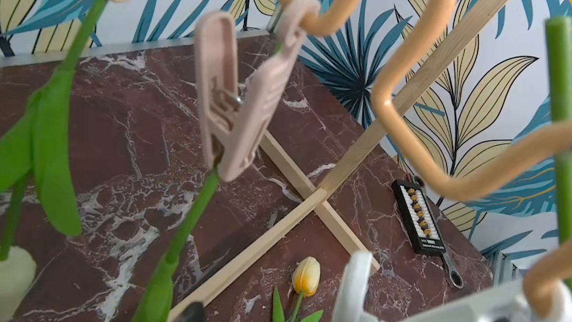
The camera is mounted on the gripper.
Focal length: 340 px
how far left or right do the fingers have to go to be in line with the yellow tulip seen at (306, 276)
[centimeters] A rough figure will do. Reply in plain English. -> The side offset from the fingertips to the yellow tulip seen at (306, 276) works out to 4 centimetres to the left.
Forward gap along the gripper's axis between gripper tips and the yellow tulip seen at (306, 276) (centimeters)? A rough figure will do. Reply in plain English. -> Along the tool axis, the yellow tulip seen at (306, 276) sits beyond the tool tip by 24 centimetres.
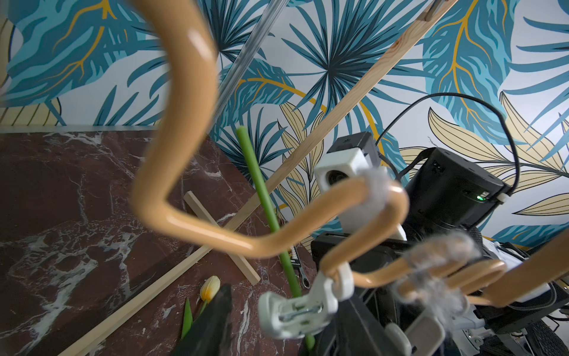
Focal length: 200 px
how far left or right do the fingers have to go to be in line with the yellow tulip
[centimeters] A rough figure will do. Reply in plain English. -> The side offset from the fingertips to the yellow tulip works out to 14 centimetres to the left.
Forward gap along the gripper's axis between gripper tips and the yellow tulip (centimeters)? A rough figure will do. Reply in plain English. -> Along the tool axis, the yellow tulip sits beyond the tool tip by 19 centimetres.
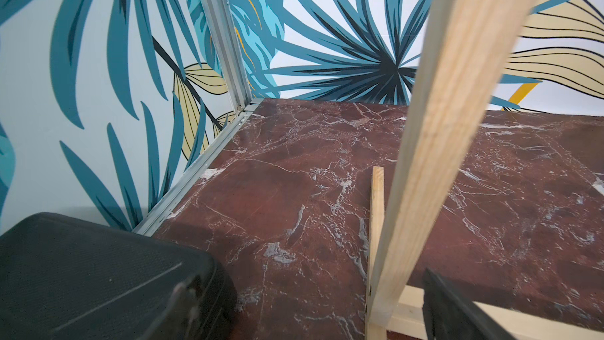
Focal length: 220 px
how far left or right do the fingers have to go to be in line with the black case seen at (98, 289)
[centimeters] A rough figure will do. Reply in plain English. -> The side offset from the fingertips to the black case works out to 13 centimetres to the left.
